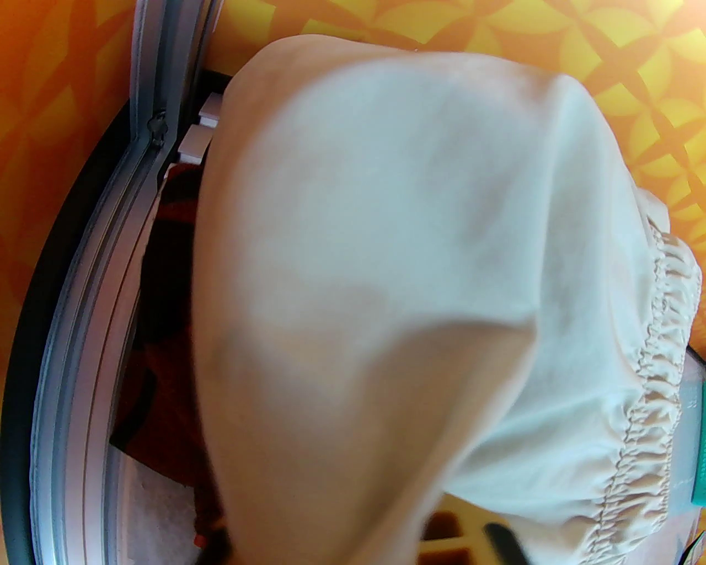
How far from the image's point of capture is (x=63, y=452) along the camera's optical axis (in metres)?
0.104

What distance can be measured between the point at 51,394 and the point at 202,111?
0.161 m

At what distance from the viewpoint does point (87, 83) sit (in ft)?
0.317

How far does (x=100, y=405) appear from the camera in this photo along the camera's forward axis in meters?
0.121

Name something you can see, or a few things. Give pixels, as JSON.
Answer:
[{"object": "cream garment", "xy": [386, 275]}]

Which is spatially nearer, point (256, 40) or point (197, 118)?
point (256, 40)

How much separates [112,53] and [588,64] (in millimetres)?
231

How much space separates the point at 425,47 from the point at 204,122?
12.3 cm

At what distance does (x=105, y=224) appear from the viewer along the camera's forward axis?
14.6 cm

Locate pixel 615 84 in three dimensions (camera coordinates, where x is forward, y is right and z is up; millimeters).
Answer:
(137, 148, 117)

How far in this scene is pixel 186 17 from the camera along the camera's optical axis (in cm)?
10.9

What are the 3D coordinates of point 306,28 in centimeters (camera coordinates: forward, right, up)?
(14.9, -2.4, 13.3)

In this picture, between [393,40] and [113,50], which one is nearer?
[113,50]

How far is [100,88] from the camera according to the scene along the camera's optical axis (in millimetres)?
109

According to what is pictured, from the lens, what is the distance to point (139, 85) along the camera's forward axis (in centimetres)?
13.8

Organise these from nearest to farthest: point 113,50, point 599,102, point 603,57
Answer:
point 113,50
point 603,57
point 599,102

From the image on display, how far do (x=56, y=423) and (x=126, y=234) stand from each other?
9.6 cm

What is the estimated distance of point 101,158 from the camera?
0.143 metres
